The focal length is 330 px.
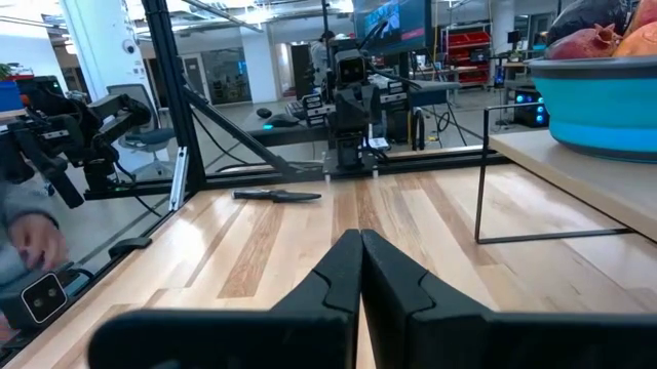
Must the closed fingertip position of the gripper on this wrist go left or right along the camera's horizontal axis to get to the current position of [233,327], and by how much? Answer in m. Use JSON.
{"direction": "left", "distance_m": 0.021}

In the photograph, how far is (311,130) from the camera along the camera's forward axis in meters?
1.081

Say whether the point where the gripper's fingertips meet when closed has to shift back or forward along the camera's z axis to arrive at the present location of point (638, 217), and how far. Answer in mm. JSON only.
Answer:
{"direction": "forward", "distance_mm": 85}

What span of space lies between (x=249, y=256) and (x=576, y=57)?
1.396 feet

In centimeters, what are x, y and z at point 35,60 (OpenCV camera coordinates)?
(-311.1, -133.7, 350.6)

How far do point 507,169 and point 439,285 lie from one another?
29.15 inches

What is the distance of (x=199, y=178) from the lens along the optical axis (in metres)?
0.767

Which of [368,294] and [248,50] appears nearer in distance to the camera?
[368,294]

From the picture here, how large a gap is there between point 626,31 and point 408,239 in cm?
31.9

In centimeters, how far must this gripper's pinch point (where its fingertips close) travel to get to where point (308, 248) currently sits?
38.2

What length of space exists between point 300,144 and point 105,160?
1.785ft

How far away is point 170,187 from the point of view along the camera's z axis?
2.529 ft

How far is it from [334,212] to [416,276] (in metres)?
0.522

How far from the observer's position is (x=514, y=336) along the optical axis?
0.036 m

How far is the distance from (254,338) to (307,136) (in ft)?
3.475

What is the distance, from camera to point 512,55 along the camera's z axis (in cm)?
391.8

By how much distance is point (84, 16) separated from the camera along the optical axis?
2.894 m

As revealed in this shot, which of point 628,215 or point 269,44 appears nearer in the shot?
point 628,215

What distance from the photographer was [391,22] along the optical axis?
42.92 inches

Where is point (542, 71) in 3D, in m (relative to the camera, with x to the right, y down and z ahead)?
(0.176, -0.097, 0.276)

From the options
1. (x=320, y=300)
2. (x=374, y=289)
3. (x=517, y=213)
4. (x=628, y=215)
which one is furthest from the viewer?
(x=517, y=213)

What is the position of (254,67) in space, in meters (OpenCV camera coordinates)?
(-0.926, -1.459, 4.049)

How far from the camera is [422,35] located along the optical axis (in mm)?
973

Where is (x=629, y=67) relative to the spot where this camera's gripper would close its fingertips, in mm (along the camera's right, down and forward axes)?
(190, -99, 114)

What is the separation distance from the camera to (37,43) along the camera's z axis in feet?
11.631

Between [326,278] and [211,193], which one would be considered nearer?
[326,278]

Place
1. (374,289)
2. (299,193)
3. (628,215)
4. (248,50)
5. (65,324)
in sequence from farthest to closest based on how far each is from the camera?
(248,50), (299,193), (65,324), (628,215), (374,289)
